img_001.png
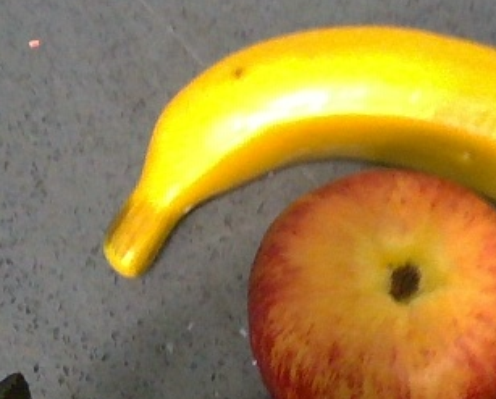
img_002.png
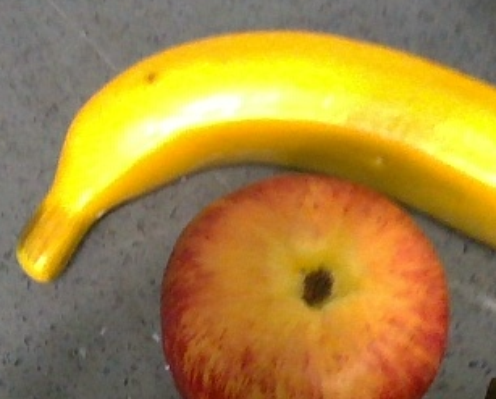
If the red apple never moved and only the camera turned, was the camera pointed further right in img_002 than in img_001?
Yes.

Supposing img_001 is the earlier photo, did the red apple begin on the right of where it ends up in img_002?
Yes.

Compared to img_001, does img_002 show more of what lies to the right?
Yes.

